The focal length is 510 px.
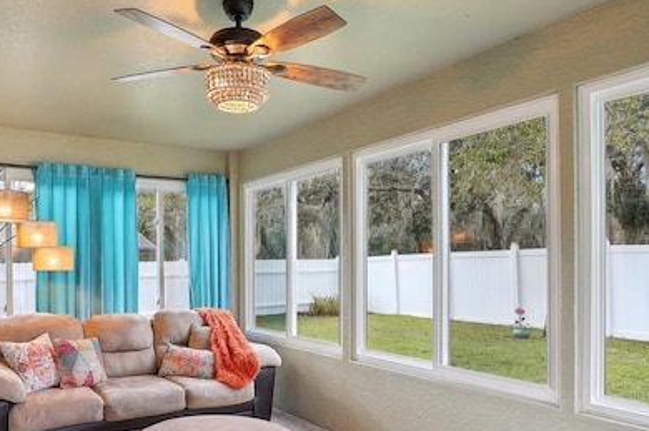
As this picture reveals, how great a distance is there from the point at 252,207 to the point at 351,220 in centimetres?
166

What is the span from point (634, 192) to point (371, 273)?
1803 millimetres

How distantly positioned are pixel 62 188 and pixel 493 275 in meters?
3.63

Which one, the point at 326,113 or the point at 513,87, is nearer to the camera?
the point at 513,87

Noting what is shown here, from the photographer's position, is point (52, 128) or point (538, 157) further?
point (52, 128)

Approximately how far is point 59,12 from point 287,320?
3187 millimetres

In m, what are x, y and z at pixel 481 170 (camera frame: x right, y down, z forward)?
(0.94, -0.26, 3.31)

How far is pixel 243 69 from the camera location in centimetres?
226

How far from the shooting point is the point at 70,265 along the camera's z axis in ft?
13.0

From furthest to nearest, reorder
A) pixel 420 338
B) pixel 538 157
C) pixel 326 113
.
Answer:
pixel 326 113
pixel 420 338
pixel 538 157

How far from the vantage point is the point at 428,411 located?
3.21 m

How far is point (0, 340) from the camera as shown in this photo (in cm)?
344

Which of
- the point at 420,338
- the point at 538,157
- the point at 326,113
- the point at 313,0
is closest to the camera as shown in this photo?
the point at 313,0

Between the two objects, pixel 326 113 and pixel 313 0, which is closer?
pixel 313 0

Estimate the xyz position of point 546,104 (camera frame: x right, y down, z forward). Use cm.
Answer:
(114, -56, 290)

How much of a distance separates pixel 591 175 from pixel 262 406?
278cm

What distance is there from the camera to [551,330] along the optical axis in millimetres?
2764

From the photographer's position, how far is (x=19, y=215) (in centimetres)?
358

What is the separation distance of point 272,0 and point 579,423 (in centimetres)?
247

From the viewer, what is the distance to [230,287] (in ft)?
17.3

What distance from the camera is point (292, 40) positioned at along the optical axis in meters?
2.18

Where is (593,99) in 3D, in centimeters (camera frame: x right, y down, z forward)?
(129, -55, 274)

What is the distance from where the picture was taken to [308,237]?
4683 mm
